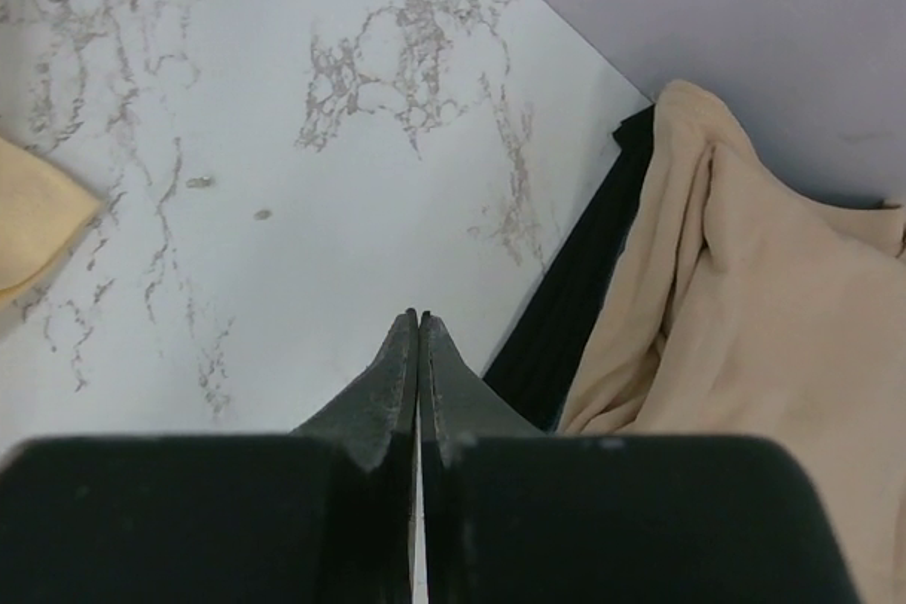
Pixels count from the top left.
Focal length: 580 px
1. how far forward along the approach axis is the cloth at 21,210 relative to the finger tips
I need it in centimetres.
5.9 centimetres along the approach axis.
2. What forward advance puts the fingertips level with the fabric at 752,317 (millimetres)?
Around 51 millimetres to go.
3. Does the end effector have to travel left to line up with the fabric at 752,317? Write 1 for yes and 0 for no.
0
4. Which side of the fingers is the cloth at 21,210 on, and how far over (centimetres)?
It's 13.8 centimetres to the left.
